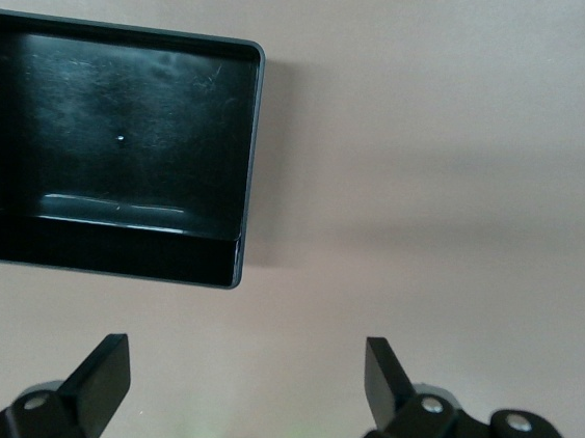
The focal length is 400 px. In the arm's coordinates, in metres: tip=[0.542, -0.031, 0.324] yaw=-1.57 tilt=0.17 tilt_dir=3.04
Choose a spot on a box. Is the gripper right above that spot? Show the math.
Box: pixel (99, 141)
Going straight down, the gripper lands at: (270, 171)
Gap right in the picture ~ -0.201 m
Gap up in the picture ~ 0.039 m
Picture right, in the arm's axes = (cos(yaw), sin(yaw)) = (cos(-1.57), sin(-1.57)) = (0.001, -1.000)
Picture up, in the arm's axes = (-sin(yaw), cos(yaw)) = (1.000, 0.001)
Move = gap right * picture right + gap up * picture up = -0.201 * (0.001, -1.000) + 0.039 * (1.000, 0.001) = (0.039, 0.201) m
New position = tip + move = (0.542, -0.031) + (0.039, 0.201) = (0.581, 0.170) m
Length of the move = sqrt(0.039**2 + 0.201**2) = 0.205 m
Lined up (within 0.02 m)? 0.205 >= 0.02, so no
